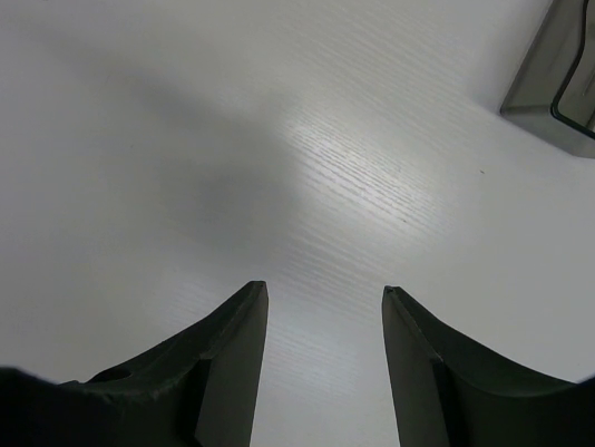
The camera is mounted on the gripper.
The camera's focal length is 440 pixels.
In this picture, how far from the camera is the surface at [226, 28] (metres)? Its depth is about 0.26 m.
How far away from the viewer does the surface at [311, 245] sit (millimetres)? It's about 296 mm away.
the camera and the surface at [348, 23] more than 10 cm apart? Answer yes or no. yes
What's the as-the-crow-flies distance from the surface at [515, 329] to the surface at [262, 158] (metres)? That's roughly 0.23 m.
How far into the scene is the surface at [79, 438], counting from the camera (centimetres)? 5 cm.
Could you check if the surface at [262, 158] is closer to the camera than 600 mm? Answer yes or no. yes
